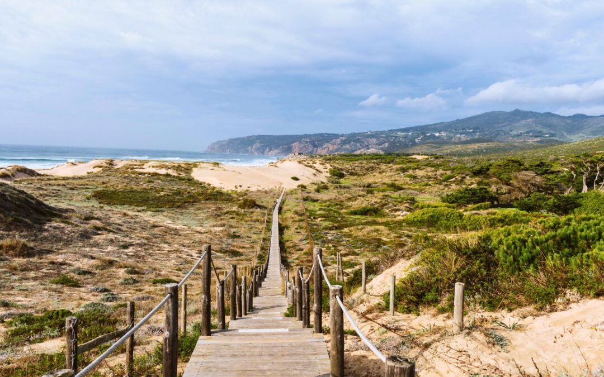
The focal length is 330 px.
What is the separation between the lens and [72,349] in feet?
13.8

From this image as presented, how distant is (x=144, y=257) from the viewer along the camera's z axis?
784 inches

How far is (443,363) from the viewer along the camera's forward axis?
17.3 ft

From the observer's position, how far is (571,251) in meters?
7.71

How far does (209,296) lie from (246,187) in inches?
2354

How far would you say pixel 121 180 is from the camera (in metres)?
59.0

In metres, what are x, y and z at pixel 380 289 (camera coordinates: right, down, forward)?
(2.65, 3.40, 11.27)

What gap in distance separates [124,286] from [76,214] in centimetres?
1598

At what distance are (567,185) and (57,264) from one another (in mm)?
52643

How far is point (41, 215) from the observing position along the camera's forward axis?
76.5 ft

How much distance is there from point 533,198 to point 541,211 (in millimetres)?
3708

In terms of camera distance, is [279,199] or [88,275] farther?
[279,199]

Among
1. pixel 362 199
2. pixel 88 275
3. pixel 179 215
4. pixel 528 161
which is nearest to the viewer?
pixel 88 275

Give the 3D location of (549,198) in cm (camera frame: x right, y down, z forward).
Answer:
(2263, 92, 3055)

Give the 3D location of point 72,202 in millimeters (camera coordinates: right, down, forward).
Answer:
(-24852, 1514, 36156)

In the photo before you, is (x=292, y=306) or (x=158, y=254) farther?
(x=158, y=254)

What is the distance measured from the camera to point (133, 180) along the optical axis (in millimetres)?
60625

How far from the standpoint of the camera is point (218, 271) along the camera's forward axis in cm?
1833

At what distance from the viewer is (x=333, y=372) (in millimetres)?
4324

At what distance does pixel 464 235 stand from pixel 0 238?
866 inches

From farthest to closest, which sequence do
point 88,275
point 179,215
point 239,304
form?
point 179,215 → point 88,275 → point 239,304

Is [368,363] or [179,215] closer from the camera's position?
[368,363]

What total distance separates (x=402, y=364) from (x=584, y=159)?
57346 millimetres
